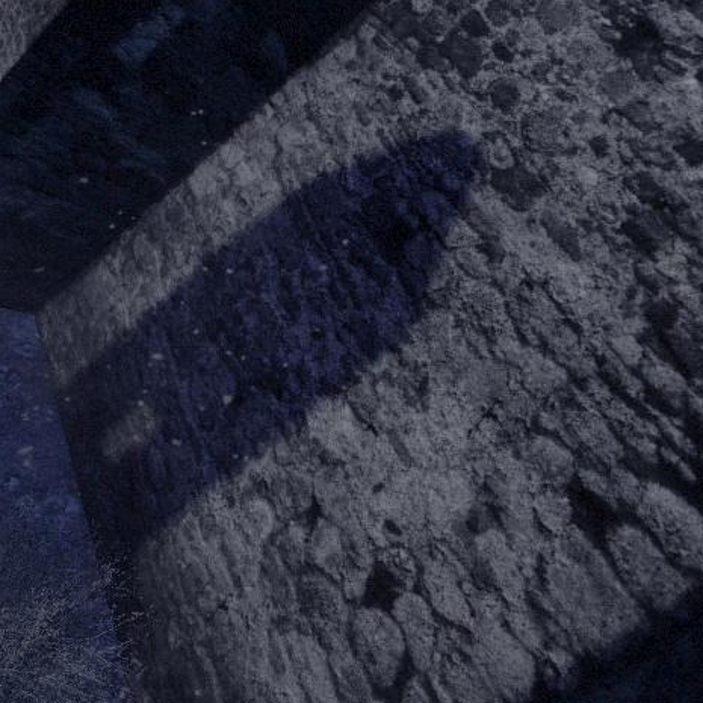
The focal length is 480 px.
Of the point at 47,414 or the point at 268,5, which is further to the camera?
the point at 47,414

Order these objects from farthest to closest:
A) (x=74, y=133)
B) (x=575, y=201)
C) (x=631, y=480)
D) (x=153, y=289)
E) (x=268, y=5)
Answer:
(x=153, y=289) > (x=74, y=133) > (x=268, y=5) > (x=575, y=201) > (x=631, y=480)

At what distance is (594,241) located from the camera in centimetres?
217

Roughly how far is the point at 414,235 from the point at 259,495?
5.52 ft

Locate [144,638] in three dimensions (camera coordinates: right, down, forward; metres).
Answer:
(-1.14, 1.60, 3.07)

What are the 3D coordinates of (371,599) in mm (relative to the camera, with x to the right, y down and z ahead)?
(112, 1169, 2466)

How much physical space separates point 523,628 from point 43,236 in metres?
3.75

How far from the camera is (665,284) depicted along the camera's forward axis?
6.59 feet

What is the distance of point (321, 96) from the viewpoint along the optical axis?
3089 mm

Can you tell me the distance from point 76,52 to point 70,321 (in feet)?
6.45

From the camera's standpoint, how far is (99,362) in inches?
144

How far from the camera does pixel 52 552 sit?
125 inches

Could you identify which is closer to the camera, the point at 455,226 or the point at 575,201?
the point at 575,201

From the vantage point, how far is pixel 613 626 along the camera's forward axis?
1.97m

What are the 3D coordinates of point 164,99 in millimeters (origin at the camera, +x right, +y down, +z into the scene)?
(-1175, -1612, 3035)

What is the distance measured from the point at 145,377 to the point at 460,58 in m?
2.85

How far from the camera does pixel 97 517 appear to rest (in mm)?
3400

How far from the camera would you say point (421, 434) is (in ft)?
8.05

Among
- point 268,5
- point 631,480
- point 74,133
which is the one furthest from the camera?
point 74,133

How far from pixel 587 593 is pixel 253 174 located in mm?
3006

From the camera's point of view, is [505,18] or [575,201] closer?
[575,201]

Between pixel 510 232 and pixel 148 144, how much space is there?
8.10ft

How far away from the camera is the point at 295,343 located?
2889mm
